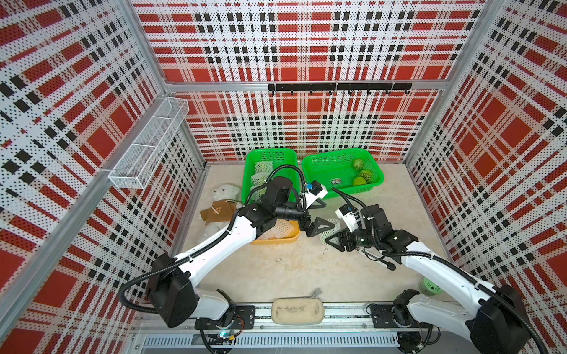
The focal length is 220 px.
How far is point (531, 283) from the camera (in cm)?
61.9
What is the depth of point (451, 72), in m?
0.873
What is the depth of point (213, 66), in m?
0.863
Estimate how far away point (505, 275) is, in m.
0.698
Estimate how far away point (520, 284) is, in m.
0.650
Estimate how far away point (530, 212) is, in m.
0.618
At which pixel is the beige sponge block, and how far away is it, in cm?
(289, 311), 72.2 cm
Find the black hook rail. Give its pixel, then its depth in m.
(330, 87), 0.900 m
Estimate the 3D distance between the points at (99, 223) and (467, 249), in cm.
126.8
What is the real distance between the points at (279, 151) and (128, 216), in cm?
71.7
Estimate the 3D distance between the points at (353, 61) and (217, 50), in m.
0.528
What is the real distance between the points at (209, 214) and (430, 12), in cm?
112.4
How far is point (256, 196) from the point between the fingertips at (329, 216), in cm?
24.2
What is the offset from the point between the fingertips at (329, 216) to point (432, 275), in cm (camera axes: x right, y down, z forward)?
20.7, 10.8, -19.1
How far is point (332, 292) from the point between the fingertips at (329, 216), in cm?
32.2
